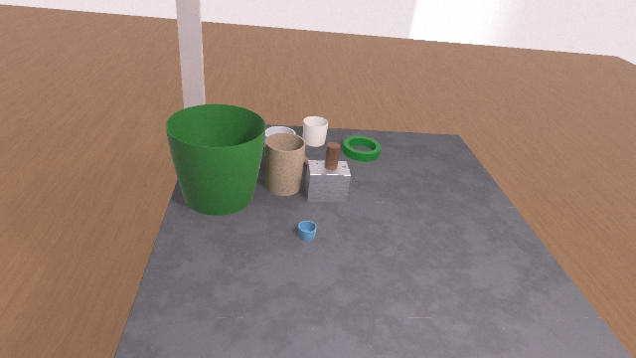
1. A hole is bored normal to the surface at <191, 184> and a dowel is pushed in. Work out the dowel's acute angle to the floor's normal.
81 degrees
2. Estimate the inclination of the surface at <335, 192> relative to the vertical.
0 degrees
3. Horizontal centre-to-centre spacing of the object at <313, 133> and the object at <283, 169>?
25 centimeters
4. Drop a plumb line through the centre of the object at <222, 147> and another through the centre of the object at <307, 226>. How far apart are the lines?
23 centimeters
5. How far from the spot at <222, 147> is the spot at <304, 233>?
23 centimeters
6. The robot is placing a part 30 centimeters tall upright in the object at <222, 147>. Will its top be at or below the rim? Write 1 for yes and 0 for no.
0
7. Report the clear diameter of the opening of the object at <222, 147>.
19 centimeters
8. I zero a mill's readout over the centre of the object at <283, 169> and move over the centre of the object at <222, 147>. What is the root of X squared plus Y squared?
15 centimeters
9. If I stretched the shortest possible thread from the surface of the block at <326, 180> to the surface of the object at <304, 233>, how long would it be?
10 centimeters
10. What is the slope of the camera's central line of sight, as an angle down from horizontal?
33 degrees
